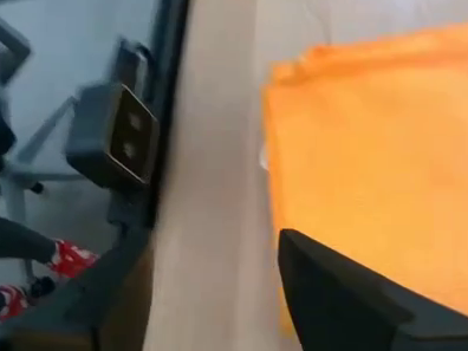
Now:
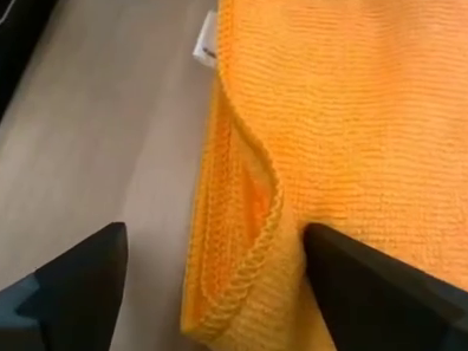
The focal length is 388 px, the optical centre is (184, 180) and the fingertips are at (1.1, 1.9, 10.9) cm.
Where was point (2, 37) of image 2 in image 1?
[145, 184]
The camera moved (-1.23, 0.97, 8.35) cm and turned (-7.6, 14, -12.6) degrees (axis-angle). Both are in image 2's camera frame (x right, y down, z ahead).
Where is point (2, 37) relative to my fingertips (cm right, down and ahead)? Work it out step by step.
In image 1: (145, 184)
Lens distortion: small
Without the rotation = (145, 184) rotated by (7.6, -14, 12.6) degrees = (51, 111)
Disparity in y = 111 - 37 = 74 px
Pixels from centre = 111 - 180 = -69 px
Depth = (focal length × move down - pixels from centre × move ahead) / disparity = (388 × 0.97 - (-69) × 8.35) / 74 = (376.36 - (-576.15)) / 74 = 952.51 / 74 = 12.9 cm
Right of the camera = (x - centre x) × depth / focal length = (2 - 184) × 12.9 / 388 = -6.1 cm
Down from the camera = (y - centre y) × depth / focal length = (37 - 180) × 12.9 / 388 = -4.8 cm
From the fingertips = (right, down, depth) - fingertips = (-6.1, -4.8, 12.9) - (1.1, 1.9, 10.9) = (-7.2, -6.7, 2.0) cm
Would the fingertips close on that exact spot? no
